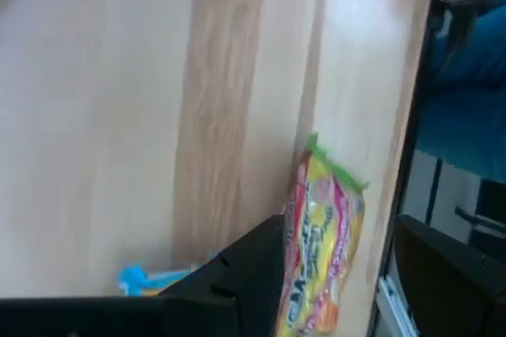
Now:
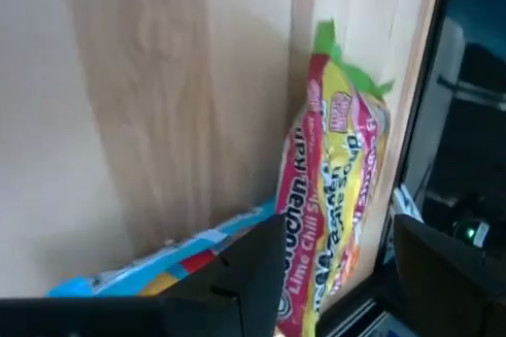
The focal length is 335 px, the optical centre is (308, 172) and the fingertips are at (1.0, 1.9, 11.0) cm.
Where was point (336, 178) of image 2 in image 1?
[314, 233]
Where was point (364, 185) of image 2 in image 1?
[337, 248]
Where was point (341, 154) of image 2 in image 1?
[319, 216]
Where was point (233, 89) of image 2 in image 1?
[255, 168]
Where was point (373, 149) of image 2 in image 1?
[345, 221]
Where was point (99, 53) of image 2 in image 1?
[186, 137]
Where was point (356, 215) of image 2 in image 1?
[331, 270]
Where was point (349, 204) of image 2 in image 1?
[324, 257]
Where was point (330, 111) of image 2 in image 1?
[314, 188]
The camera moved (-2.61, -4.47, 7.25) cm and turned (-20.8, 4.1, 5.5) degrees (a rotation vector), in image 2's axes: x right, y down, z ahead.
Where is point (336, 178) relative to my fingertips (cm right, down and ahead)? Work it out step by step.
Match in image 1: (314, 233)
Lens distortion: small
With the camera's turn undone = (314, 233) rotated by (20.8, -4.1, -5.5) degrees = (290, 110)
Shift in y = 110 − 178 = -68 px
Pixels from centre = 110 − 172 = -62 px
Depth = (focal length × move down − pixels from centre × move ahead) / shift = (335 × (-4.47) − (-62) × 7.25) / (-68) = (-1497.45 − (-449.5)) / (-68) = -1047.95 / (-68) = 15.4 cm
Right of the camera = (x − centre x) × depth / focal length = (336 − 308) × 15.4 / 335 = 1.3 cm
Down from the camera = (y − centre y) × depth / focal length = (178 − 172) × 15.4 / 335 = 0.3 cm
Offset = (right, down, depth) − fingertips = (1.3, 0.3, 15.4) − (1.0, 1.9, 11.0) = (0.3, -1.6, 4.4) cm
Between the fingers? no
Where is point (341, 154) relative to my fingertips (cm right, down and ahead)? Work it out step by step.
Match in image 1: (319, 216)
Lens distortion: small
With the camera's turn undone = (319, 216) rotated by (20.8, -4.1, -5.5) degrees = (293, 93)
Shift in y = 93 − 154 = -61 px
Pixels from centre = 93 − 172 = -79 px
Depth = (focal length × move down − pixels from centre × move ahead) / shift = (335 × (-4.47) − (-79) × 7.25) / (-61) = (-1497.45 − (-572.75)) / (-61) = -924.7 / (-61) = 15.2 cm
Right of the camera = (x − centre x) × depth / focal length = (341 − 308) × 15.2 / 335 = 1.5 cm
Down from the camera = (y − centre y) × depth / focal length = (154 − 172) × 15.2 / 335 = -0.8 cm
Offset = (right, down, depth) − fingertips = (1.5, -0.8, 15.2) − (1.0, 1.9, 11.0) = (0.5, -2.7, 4.2) cm
Between the fingers? no
